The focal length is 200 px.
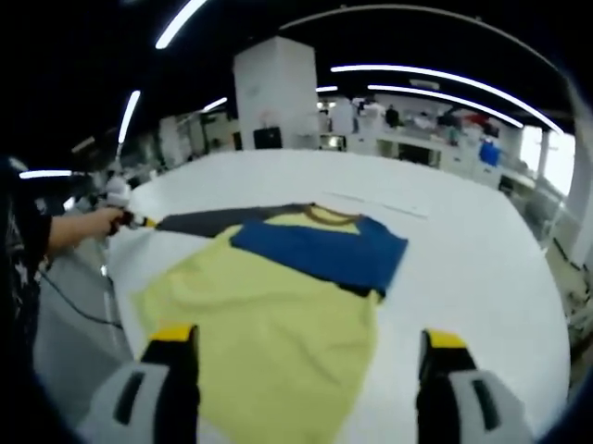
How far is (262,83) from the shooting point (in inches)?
85.47

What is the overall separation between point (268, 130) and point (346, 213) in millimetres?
2489

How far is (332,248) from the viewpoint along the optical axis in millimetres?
326

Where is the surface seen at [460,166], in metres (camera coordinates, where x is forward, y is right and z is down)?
(1.540, 1.725, -0.823)

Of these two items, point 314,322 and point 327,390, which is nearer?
point 327,390

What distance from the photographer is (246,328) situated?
0.214m

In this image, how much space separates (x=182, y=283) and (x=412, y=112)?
6927 mm

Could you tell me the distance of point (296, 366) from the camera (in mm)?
174

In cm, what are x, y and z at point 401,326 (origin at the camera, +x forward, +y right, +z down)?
(20.1, 11.7, 10.4)

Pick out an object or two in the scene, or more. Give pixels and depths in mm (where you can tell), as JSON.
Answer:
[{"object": "grey sleeve", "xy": [222, 218], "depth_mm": 452}, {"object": "white pillar", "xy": [273, 97], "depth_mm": 2266}, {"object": "white table", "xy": [482, 268]}]

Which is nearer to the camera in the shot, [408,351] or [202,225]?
[408,351]

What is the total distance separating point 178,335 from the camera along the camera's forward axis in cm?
7.9

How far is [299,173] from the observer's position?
0.724 metres

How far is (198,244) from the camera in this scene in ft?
1.223

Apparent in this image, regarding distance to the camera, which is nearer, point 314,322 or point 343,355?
point 343,355

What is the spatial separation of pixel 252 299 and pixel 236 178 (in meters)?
0.656

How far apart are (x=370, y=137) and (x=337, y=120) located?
469 mm

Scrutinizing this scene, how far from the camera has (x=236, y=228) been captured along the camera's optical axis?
0.397 m
